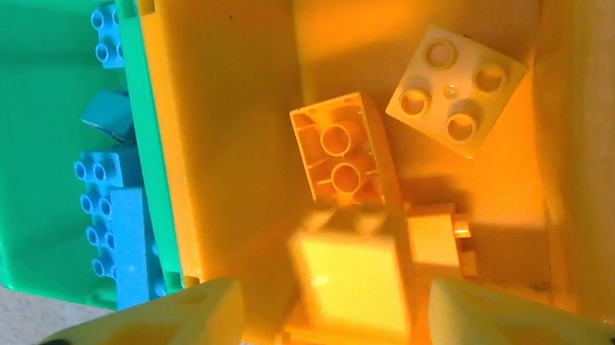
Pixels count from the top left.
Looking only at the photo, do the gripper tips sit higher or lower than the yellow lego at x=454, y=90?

lower

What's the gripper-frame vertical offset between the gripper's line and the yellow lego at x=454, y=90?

3.5 cm up

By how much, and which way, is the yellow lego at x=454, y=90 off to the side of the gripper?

3.6 cm to the right

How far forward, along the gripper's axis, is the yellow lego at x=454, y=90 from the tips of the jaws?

4.8 cm

